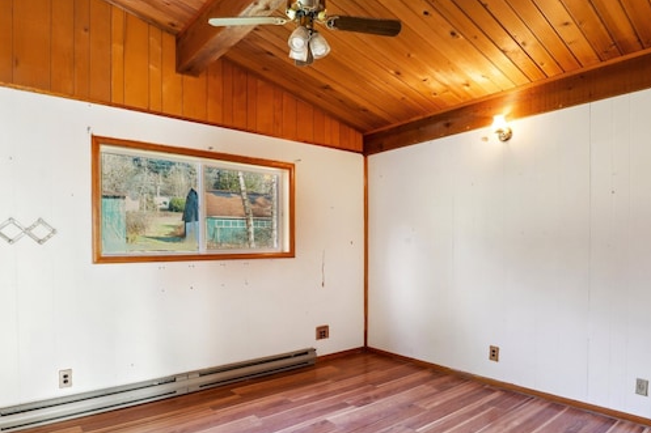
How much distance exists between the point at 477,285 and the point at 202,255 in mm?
2447

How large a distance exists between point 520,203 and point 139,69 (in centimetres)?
326

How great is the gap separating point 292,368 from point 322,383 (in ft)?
1.69

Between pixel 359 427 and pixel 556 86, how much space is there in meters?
2.92

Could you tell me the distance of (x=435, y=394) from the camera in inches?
128

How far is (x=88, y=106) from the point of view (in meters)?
3.08

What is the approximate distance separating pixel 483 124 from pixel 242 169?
7.27ft

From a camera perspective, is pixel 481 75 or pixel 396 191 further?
pixel 396 191

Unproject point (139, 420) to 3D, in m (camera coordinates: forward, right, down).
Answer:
(2.85, -1.31, 1.45)

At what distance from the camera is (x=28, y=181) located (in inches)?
111

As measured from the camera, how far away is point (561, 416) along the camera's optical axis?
2803mm

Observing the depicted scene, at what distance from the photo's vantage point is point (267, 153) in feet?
13.0

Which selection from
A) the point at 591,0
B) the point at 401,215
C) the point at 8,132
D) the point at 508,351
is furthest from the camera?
the point at 401,215

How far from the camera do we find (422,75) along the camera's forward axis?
3.42 m

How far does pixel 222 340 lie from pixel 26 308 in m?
1.46

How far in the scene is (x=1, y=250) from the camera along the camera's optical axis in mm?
2720

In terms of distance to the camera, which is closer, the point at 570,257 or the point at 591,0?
the point at 591,0

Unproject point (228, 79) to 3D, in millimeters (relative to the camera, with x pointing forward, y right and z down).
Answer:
(3766, -871, -1236)

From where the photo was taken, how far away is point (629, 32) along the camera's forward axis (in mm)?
2556

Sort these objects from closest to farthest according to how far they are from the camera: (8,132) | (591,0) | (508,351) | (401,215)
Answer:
(591,0), (8,132), (508,351), (401,215)

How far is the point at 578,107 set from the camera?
3.04m

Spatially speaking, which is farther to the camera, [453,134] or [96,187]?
[453,134]

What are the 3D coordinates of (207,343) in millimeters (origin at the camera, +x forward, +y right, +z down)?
(3526, -1023, 1110)
